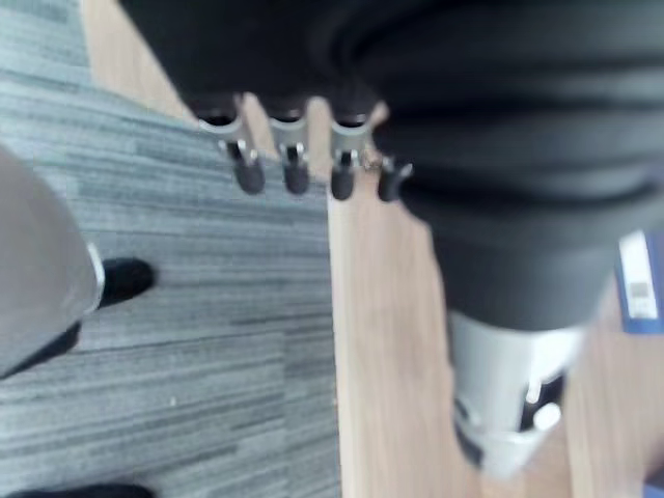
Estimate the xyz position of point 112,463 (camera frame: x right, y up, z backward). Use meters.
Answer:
(-0.332, -0.304, -0.454)

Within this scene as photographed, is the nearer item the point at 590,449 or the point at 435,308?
the point at 590,449

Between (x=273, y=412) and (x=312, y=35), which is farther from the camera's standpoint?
(x=273, y=412)

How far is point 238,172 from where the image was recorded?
0.15m

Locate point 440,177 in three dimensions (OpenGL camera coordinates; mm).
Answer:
(17, 13, -52)

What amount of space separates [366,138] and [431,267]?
673 mm

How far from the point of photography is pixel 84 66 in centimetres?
49.3

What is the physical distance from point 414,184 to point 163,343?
55.8 cm

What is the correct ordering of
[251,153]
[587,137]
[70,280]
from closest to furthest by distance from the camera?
[587,137] → [251,153] → [70,280]

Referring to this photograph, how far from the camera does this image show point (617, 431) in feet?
1.08

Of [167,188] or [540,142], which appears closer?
[540,142]

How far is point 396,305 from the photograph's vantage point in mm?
689

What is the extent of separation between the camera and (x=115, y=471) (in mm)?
454

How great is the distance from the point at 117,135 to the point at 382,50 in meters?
0.61

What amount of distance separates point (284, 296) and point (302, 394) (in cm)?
19.8

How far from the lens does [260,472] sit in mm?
558

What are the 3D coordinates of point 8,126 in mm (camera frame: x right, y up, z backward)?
(-469, 183, -437)

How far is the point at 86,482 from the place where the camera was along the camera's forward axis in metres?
0.43

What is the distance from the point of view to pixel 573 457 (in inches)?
11.78

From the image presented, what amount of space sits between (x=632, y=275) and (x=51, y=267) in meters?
0.51

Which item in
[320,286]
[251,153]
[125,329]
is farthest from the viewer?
[320,286]

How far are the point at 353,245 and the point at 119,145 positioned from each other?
17.22 inches

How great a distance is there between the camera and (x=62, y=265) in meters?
0.16
